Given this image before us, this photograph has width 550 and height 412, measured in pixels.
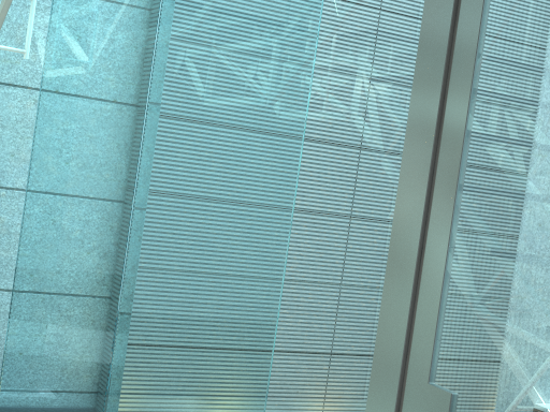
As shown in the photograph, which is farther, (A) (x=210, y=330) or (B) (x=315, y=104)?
(A) (x=210, y=330)

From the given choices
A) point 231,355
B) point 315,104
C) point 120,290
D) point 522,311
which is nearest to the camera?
point 522,311

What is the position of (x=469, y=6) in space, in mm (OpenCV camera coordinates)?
(217, -222, 1064)

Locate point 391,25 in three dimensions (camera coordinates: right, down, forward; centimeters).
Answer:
(15, -23, 121)

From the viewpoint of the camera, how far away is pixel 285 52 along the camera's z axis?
1454 millimetres

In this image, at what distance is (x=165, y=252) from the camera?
1788 millimetres

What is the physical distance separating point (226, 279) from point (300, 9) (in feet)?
1.47

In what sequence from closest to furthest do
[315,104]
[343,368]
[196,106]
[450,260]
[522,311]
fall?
[522,311], [450,260], [343,368], [315,104], [196,106]

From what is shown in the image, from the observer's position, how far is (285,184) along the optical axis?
55.4 inches

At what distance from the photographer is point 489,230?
100cm

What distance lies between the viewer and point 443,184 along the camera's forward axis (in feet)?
3.52

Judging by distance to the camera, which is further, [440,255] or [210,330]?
[210,330]

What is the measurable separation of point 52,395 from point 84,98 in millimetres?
744

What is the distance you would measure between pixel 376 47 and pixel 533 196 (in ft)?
1.20

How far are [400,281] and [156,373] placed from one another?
0.78m

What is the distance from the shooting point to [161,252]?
181 centimetres

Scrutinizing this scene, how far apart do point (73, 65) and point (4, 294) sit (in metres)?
0.81

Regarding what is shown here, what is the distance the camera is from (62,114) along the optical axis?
2.55 m

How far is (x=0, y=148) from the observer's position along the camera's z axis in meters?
3.20

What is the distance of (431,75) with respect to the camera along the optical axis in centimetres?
110

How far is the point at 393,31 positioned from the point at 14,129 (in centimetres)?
209

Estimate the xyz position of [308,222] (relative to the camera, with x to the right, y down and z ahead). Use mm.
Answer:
(47, 23, 1335)

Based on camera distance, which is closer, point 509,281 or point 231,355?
point 509,281
